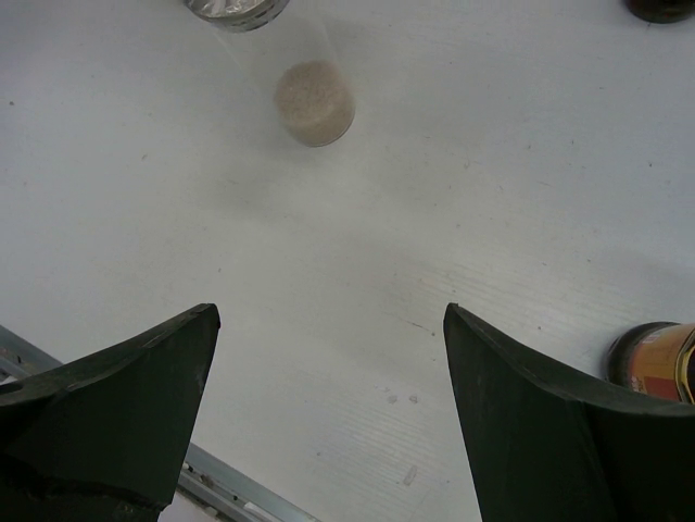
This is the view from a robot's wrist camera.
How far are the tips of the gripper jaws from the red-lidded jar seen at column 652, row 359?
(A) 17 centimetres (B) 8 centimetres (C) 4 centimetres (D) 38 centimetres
(A)

